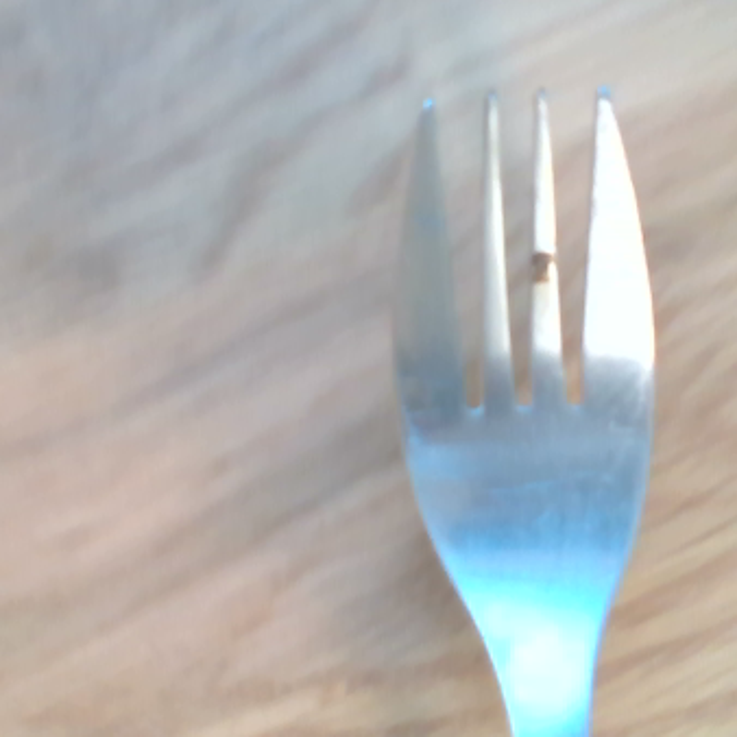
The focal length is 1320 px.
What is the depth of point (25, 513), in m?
0.148
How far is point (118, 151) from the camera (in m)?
0.149
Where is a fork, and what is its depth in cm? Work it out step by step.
Location: (522, 419)
Edge pixels: (402, 413), (653, 413)
Size in the image = 653 − 402 = 251 px
Actual size ≈ 2.7 cm
Distance = focal length × actual size ÷ size in the image = 1320 × 2.7 ÷ 251 = 14.2 cm
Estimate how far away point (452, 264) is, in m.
0.148
